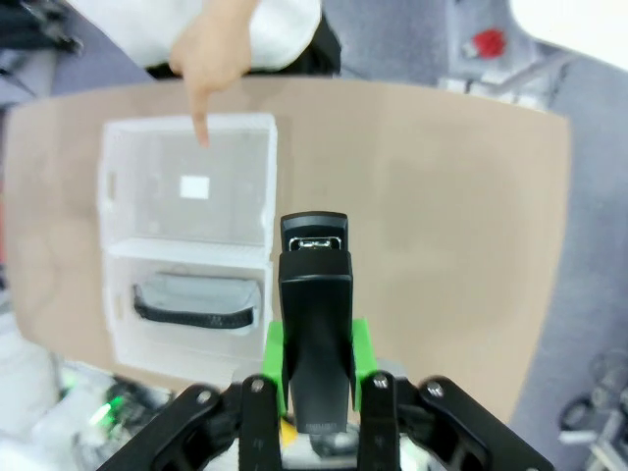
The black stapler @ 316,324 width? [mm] 24
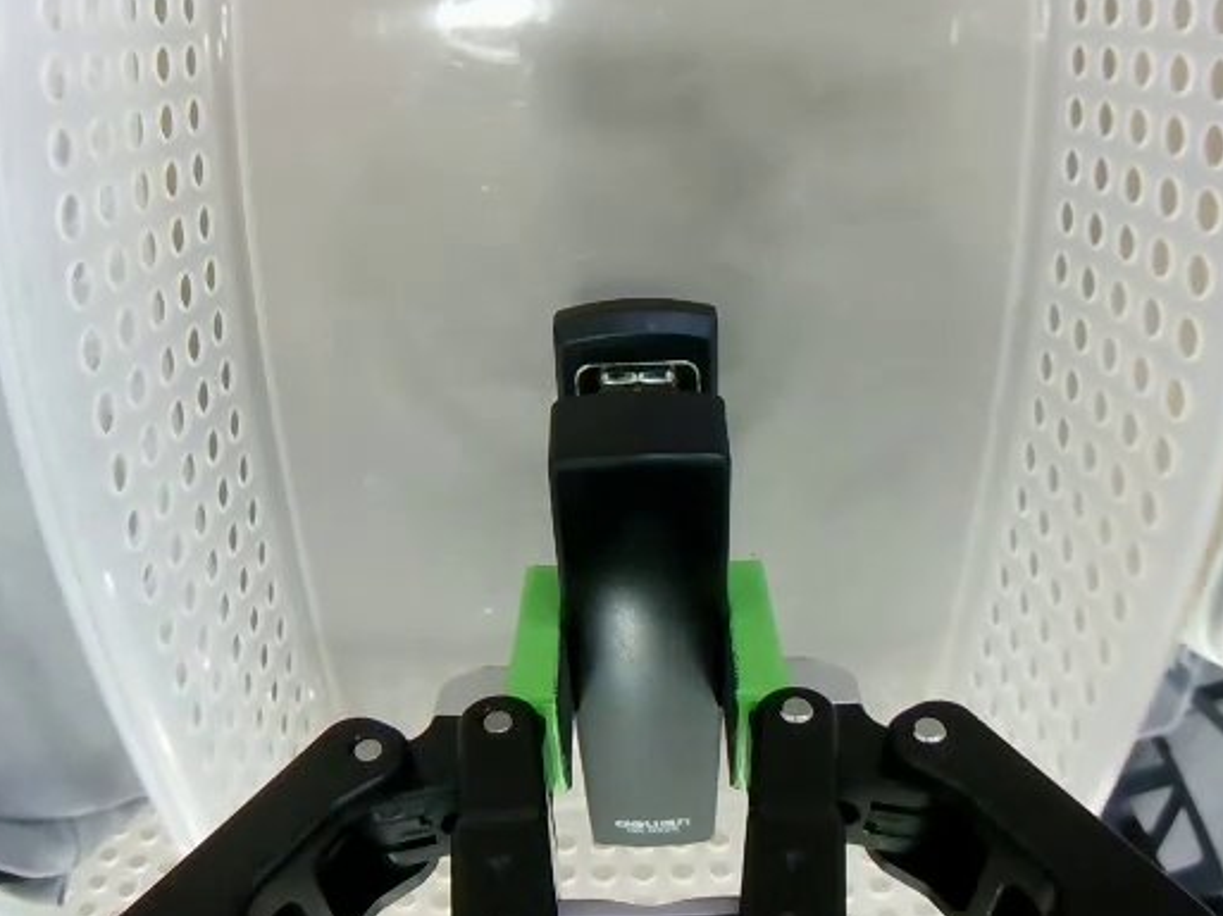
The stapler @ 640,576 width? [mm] 25
